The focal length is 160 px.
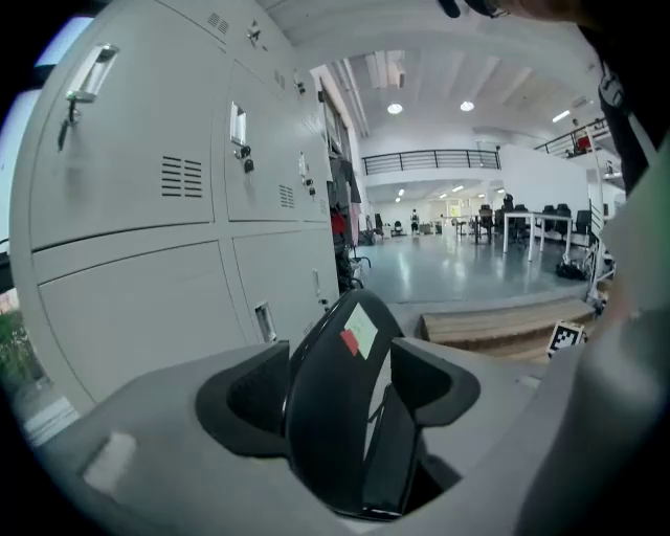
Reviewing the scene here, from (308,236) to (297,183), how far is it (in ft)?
0.588

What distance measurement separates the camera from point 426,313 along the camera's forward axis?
3.745 ft

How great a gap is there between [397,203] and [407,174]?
4.000 feet

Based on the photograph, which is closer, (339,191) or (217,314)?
(217,314)

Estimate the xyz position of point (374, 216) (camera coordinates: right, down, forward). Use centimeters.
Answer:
(141.1, -179.7, 589.7)

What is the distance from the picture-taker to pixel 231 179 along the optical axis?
9.49 inches

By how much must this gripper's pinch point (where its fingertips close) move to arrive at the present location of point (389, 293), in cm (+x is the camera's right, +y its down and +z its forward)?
(47.7, 23.8, 130.4)

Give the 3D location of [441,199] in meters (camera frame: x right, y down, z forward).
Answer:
(3.863, -2.360, 5.058)

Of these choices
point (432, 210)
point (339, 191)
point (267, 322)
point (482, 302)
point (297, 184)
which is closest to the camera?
point (267, 322)

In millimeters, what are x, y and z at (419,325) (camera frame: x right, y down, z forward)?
(678, 523, 1180)

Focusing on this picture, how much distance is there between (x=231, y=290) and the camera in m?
0.245

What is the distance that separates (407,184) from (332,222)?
5.505 meters

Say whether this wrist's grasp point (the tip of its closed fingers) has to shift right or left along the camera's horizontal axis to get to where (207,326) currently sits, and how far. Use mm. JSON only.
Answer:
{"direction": "left", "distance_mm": 208}

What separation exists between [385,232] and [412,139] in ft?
13.054

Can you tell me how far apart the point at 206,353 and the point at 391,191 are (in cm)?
656.4

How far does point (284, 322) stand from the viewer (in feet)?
1.258

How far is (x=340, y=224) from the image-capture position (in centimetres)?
130.0

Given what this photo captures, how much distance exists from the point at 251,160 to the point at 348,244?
4.668 feet

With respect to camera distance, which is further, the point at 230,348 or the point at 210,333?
the point at 230,348

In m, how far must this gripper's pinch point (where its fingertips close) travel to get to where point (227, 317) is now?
0.234

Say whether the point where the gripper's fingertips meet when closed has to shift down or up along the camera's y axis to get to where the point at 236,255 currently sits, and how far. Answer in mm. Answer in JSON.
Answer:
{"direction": "up", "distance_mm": 65}

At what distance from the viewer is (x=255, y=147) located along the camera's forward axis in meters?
0.290

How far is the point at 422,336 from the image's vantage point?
3.527 ft

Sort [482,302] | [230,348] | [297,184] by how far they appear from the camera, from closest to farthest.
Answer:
[230,348] < [297,184] < [482,302]

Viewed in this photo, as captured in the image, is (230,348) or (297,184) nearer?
(230,348)

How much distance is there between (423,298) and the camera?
122.0cm

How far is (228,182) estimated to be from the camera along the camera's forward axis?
0.235m
